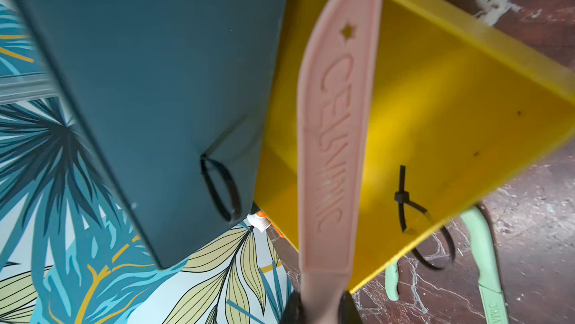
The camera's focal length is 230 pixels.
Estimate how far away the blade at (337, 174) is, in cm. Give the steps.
Physical size ~ 1.9 cm
Edge pixels: (297, 170), (361, 177)
Size in pixels = sqrt((361 - 297)**2 + (177 - 170)**2) = 64 px
Distance from the camera = focal length * physical size / size in pixels = 230 * 1.9 / 64 = 6.8 cm
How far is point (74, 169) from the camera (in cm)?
47.9
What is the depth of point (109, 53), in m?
0.067
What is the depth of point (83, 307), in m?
0.447
